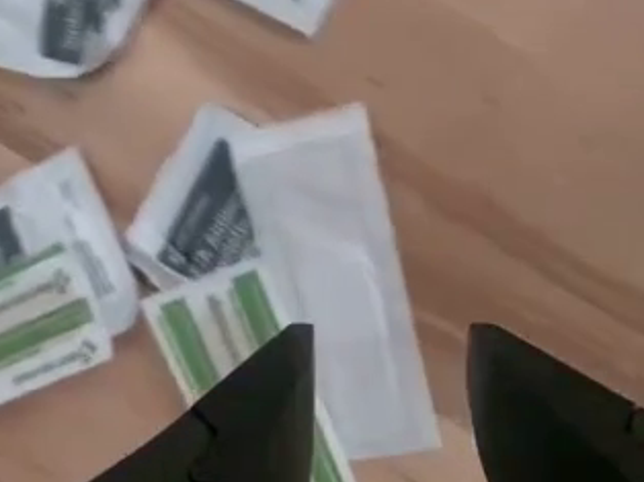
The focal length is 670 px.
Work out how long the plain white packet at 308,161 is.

approximately 8.8 cm

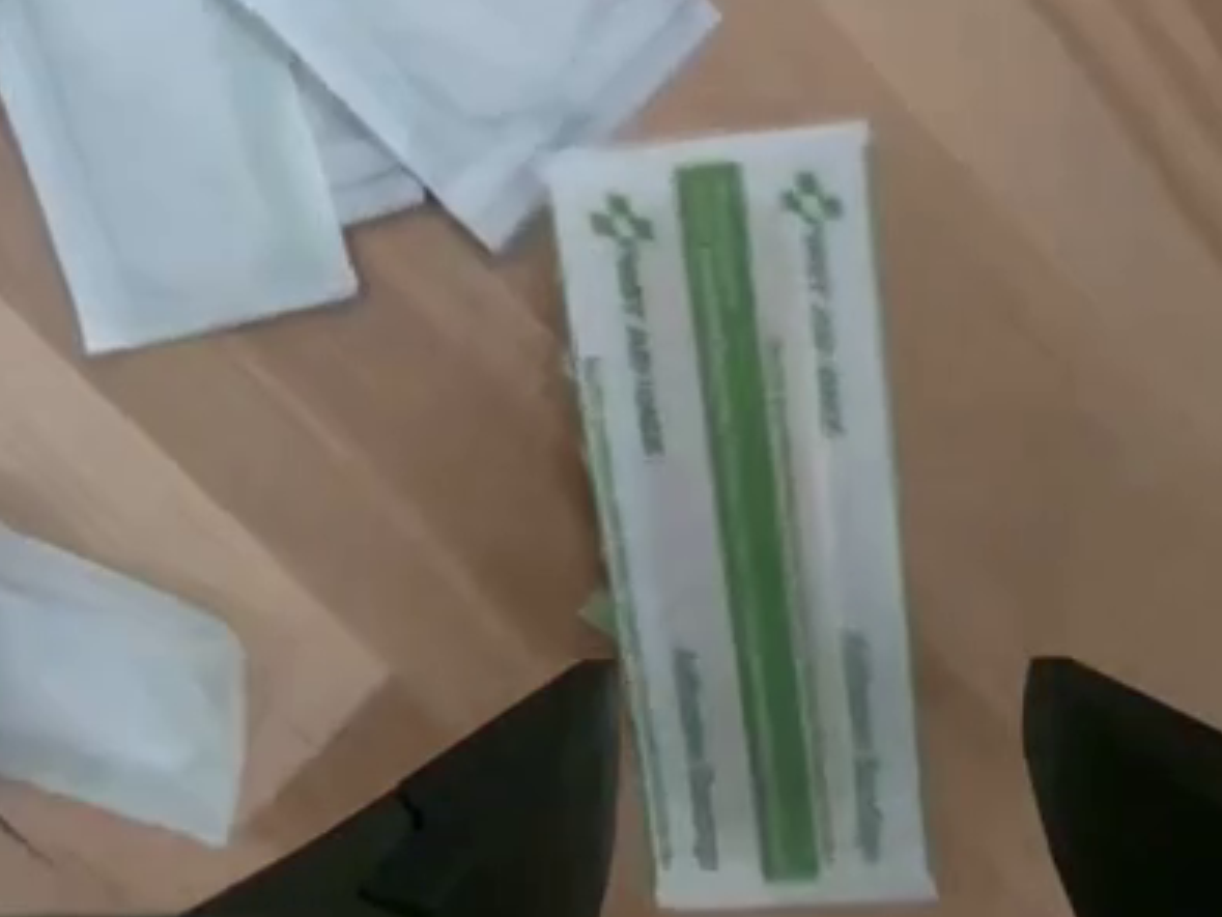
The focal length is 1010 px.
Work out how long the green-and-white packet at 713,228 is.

approximately 9.3 cm

